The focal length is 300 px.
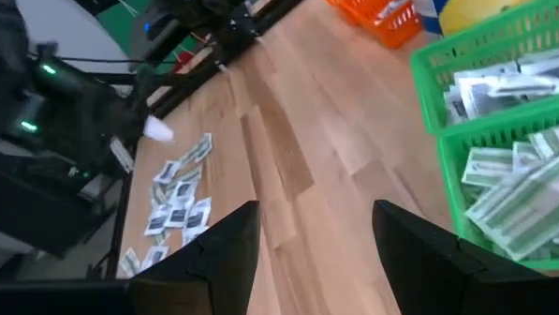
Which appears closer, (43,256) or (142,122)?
(142,122)

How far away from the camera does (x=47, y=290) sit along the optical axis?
0.117ft

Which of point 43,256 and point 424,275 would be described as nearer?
point 424,275

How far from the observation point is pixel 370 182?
0.333 m

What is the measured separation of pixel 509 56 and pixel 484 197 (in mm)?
170

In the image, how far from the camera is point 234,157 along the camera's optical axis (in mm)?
512

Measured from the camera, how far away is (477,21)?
28.4 centimetres

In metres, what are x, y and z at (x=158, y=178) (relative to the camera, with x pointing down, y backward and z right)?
(0.043, -0.623, -0.243)

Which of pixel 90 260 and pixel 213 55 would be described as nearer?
pixel 213 55

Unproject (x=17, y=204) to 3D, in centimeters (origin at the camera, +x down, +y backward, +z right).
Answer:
(39.0, -256.0, -215.4)

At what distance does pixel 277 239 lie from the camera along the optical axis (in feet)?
1.212

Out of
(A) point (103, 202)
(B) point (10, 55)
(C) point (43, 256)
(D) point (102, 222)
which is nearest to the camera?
(B) point (10, 55)

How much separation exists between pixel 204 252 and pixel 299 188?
0.326 meters

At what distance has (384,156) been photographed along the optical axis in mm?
339

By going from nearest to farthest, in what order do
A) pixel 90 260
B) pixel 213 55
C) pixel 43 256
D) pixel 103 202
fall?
pixel 213 55, pixel 90 260, pixel 103 202, pixel 43 256

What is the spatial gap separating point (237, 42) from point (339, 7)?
11.64 inches

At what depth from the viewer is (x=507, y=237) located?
0.661ft

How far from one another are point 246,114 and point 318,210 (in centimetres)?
26.8

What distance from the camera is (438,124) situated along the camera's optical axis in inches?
10.81

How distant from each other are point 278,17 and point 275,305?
1.944 ft

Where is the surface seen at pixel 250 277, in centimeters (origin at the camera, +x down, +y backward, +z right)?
(3.5, -9.0, -0.8)

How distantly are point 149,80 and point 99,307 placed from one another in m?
0.504

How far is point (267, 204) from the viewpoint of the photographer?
0.410 metres
